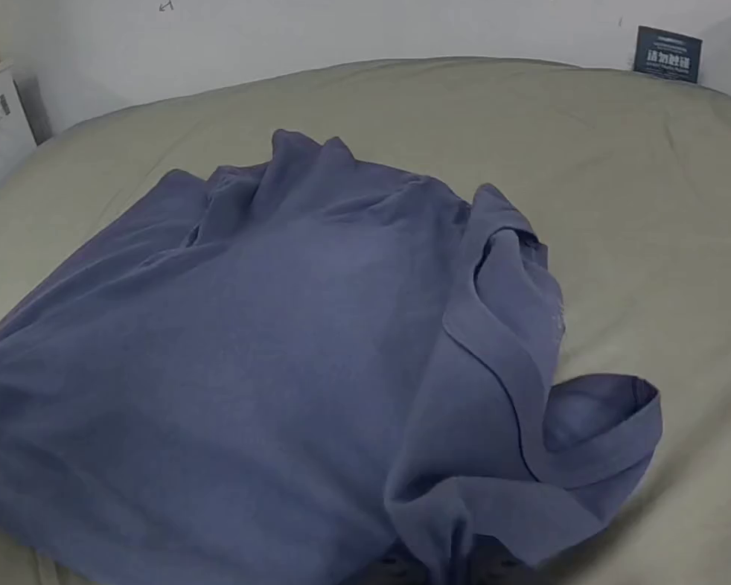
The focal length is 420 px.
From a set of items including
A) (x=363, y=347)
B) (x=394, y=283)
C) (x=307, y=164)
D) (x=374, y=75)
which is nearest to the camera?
(x=363, y=347)

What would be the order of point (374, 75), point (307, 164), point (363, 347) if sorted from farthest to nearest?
point (374, 75)
point (307, 164)
point (363, 347)

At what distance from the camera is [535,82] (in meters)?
0.632

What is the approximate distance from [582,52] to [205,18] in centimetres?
95.4

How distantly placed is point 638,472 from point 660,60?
109.1 centimetres

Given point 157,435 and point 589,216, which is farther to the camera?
point 589,216

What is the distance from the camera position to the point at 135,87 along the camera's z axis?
1.108m

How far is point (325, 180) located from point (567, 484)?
27.6 cm

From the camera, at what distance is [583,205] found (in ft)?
1.007

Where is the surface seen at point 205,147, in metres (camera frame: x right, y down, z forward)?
(-0.223, -0.199, 0.545)

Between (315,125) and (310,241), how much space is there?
323 millimetres

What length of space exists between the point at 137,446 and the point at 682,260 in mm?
363

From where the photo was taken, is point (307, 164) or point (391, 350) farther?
point (307, 164)

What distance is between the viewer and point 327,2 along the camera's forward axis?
89.5cm

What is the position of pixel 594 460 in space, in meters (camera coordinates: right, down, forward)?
(0.086, 0.063, 0.134)

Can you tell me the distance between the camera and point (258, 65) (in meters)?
1.022

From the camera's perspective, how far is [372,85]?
2.236 ft

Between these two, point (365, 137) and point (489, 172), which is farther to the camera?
point (365, 137)

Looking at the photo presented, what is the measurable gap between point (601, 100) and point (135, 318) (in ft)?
2.121

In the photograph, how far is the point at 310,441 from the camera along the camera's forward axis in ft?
0.573

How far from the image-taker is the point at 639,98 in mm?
556

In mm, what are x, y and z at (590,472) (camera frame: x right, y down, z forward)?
(84, 67, 133)

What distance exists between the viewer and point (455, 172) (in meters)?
0.370
